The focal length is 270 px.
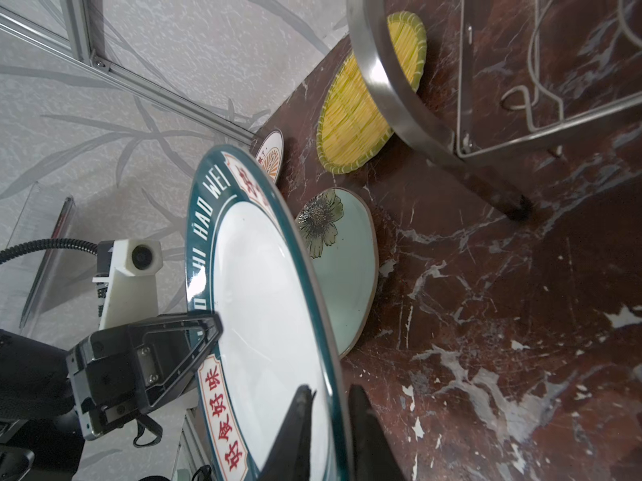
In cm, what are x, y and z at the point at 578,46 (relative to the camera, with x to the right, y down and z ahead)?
(16.6, -11.8, 17.3)

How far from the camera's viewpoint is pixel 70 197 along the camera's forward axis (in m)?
0.528

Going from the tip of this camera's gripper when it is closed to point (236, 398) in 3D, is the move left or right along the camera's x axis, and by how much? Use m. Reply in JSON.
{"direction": "left", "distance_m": 0.063}

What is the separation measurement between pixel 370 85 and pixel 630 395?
0.180 m

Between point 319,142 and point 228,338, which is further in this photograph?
point 319,142

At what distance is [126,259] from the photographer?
0.779 feet

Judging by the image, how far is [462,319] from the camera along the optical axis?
0.194 m

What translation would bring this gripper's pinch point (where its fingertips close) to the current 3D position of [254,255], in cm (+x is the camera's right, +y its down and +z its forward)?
(-4.2, -4.2, 7.5)

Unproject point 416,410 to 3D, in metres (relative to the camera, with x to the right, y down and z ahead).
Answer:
(0.074, 0.123, 0.206)

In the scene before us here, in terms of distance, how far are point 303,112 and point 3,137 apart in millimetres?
613

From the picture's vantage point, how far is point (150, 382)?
0.207 meters

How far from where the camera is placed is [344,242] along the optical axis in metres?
0.312

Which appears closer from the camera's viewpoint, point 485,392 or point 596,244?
point 596,244

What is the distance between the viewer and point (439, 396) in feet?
0.636

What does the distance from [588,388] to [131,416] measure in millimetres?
294

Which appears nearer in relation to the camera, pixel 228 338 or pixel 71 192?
pixel 228 338

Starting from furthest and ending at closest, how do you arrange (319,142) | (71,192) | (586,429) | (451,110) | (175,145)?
(175,145), (71,192), (319,142), (451,110), (586,429)

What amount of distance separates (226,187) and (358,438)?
0.143m

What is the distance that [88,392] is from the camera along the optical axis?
194mm

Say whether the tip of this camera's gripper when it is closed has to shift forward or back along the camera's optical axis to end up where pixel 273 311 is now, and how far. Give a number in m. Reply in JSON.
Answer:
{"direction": "forward", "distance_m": 0.062}

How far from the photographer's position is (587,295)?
143mm

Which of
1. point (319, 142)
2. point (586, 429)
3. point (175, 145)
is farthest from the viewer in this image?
point (175, 145)

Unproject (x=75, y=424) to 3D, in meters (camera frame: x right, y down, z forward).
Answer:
(-0.224, 0.158, 0.249)

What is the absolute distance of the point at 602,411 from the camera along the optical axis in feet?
0.424

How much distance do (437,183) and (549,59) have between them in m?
0.103

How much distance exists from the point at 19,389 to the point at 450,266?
0.350 meters

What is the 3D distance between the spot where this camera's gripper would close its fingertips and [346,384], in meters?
0.197
